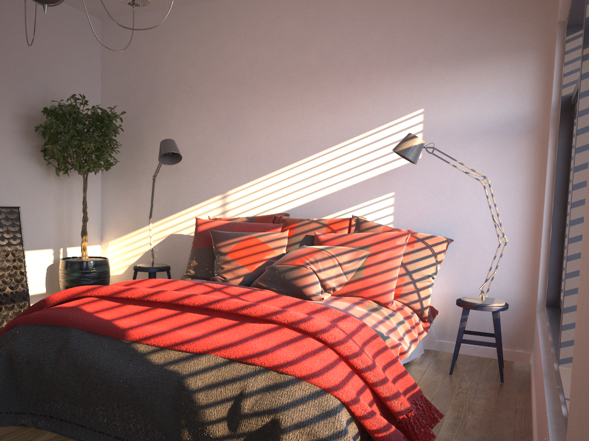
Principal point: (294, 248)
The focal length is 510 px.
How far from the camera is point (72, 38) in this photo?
4857 mm

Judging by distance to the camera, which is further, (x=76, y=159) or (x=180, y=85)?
(x=180, y=85)

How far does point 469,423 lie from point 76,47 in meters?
4.72

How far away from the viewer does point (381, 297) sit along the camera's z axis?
328cm

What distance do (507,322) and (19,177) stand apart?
420 centimetres

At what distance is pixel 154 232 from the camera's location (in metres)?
5.06

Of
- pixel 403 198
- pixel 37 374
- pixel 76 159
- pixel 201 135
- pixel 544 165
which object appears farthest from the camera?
pixel 201 135

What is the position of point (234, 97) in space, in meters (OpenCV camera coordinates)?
(-0.54, -1.36, 4.58)

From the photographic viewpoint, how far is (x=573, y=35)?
3249mm

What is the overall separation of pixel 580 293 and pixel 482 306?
238 centimetres

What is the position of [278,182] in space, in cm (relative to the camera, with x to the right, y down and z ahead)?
(-14, -58, 446)

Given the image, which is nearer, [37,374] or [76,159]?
[37,374]

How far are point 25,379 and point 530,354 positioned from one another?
3.26m

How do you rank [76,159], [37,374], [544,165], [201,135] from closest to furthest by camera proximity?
[37,374] → [544,165] → [76,159] → [201,135]

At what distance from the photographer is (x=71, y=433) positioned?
2.35 metres

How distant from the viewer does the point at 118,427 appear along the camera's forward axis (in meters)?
2.28

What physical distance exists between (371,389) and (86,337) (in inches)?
53.7

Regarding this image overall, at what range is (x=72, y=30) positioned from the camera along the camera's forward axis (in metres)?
4.85

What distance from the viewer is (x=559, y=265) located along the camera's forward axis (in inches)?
133

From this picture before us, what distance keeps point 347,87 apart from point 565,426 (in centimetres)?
317

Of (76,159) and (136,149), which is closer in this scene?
(76,159)

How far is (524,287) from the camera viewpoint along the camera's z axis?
370 centimetres

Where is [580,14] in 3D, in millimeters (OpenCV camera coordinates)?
(1709, -1405, 3048)
